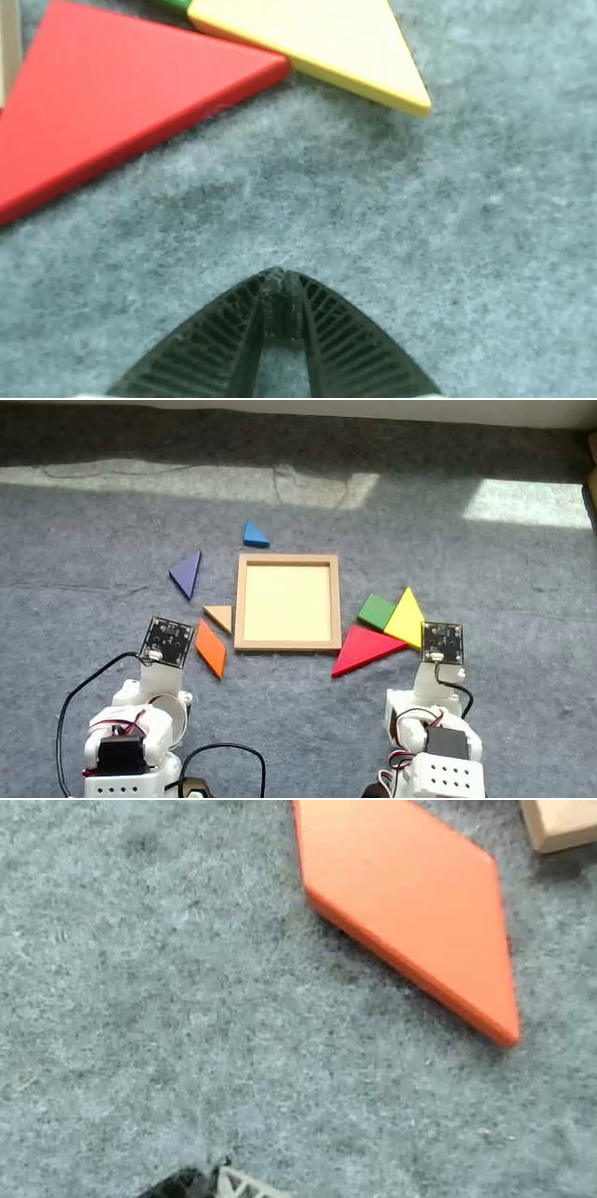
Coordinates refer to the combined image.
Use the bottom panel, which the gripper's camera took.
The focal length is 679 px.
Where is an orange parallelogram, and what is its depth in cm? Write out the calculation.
Position in the image: (404, 877)
Opposite edges: (358, 942), (444, 823)
Size in pixels = sqrt((444 - 358)^2 + (942 - 823)^2) = 147 px
Physical size ≈ 2.6 cm
Distance = focal length * physical size / size in pixels = 679 * 2.6 / 147 = 12.0 cm
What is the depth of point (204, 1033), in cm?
13.9
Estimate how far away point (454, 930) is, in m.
0.123
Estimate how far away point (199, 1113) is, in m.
0.138
